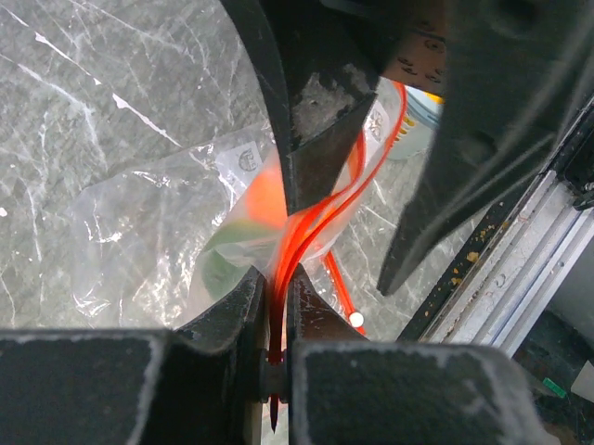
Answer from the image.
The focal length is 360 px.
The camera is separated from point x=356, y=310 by 41.1 centimeters.
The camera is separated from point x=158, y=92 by 42.3 centimeters.
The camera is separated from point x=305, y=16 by 9.1 centimeters.
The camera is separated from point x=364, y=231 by 42.2 centimeters.
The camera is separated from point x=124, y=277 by 39.7 centimeters.
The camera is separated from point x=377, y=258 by 42.0 centimeters.
